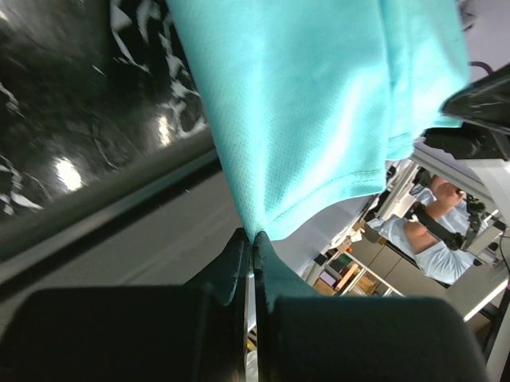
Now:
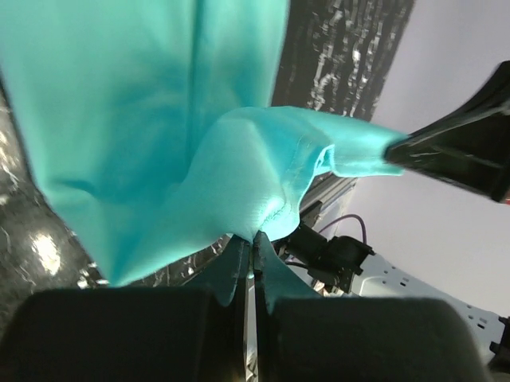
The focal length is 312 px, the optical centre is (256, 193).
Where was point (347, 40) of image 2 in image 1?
out of view
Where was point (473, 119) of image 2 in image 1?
out of view
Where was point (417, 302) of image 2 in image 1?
on the gripper
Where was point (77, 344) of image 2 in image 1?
on the gripper
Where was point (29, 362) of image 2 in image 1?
on the gripper
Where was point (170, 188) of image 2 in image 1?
out of view
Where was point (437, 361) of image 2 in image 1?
on the gripper
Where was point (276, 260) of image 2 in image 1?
on the gripper
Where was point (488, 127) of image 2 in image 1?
out of view
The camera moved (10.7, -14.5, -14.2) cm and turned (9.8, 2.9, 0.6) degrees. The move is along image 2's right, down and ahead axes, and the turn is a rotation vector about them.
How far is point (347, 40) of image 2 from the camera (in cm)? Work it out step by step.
In image 1: out of view, so can't triangulate
Estimated depth ≈ 40.6 cm
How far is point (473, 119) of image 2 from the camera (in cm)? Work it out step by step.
In image 1: out of view, so can't triangulate
Estimated depth ≈ 22.4 cm
